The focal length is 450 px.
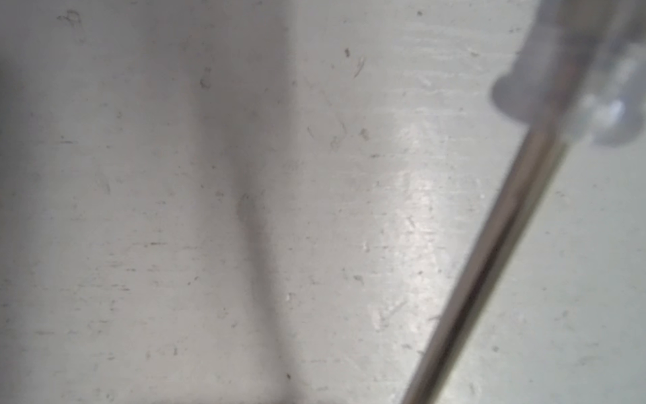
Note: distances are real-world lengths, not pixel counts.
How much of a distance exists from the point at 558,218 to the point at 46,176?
0.415ft

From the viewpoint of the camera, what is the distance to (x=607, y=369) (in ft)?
0.389

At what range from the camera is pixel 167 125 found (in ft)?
0.360

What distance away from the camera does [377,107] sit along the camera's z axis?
124mm

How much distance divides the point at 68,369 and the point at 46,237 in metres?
0.029

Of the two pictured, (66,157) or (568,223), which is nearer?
(66,157)

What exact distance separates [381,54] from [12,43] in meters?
0.093

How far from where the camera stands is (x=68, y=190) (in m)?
0.099

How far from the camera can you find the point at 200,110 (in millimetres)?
113

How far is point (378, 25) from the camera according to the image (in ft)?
0.430

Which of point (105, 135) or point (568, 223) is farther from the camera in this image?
point (568, 223)

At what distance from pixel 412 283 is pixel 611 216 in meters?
0.056

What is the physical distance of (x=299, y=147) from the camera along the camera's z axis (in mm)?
116

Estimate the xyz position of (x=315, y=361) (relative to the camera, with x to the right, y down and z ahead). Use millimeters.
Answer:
(-2, 35, 101)

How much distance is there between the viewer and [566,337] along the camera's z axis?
0.388 feet

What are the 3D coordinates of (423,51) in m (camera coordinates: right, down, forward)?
(0.025, -0.035, 0.132)

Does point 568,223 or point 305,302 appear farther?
point 568,223

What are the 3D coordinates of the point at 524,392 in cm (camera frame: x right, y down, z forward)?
(4.6, 4.3, 11.2)

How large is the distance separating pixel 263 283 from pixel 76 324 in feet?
0.143

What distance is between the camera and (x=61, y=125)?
10.3 centimetres

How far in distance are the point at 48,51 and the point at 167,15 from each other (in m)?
0.031
